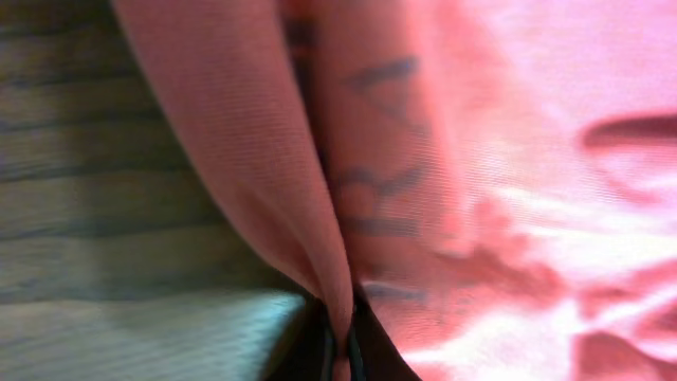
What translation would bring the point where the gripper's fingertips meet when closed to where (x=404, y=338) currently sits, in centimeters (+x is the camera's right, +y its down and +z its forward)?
(2.0, 1.2, 1.1)

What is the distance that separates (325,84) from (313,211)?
33 millimetres

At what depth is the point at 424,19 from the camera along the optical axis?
3.50 inches

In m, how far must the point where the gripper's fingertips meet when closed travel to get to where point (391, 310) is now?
0.018

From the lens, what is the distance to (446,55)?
0.093 meters

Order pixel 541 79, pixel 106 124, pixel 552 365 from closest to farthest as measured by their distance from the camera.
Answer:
pixel 106 124
pixel 541 79
pixel 552 365

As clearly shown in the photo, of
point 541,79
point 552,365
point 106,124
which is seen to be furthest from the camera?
point 552,365

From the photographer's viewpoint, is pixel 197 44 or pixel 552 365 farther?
pixel 552 365

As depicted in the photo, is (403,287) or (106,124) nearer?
(106,124)

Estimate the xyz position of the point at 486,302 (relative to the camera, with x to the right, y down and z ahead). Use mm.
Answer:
(47, 36, 111)

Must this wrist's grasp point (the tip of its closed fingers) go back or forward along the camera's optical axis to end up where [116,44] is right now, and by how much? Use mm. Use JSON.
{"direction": "back", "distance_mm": 17}

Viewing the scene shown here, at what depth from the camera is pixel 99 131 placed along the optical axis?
80 millimetres

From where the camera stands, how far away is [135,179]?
8.5 centimetres

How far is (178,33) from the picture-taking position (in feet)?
0.261

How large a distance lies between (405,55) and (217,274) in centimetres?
7.8

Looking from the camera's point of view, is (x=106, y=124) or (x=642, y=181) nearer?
(x=106, y=124)

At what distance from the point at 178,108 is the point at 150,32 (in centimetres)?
1.8

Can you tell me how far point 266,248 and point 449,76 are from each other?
69 millimetres

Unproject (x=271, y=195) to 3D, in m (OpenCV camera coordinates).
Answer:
(-0.018, 0.001, 0.088)

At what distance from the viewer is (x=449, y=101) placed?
0.096 m

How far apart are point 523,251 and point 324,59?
87 mm

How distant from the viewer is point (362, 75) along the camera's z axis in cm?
8.9

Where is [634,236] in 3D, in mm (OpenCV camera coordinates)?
(102, 16, 119)

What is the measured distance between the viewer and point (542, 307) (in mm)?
118

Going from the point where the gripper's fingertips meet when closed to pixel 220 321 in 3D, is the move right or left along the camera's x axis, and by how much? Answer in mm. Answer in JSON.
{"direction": "left", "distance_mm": 34}

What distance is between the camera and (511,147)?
0.338ft

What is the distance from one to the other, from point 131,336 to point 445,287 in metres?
0.091
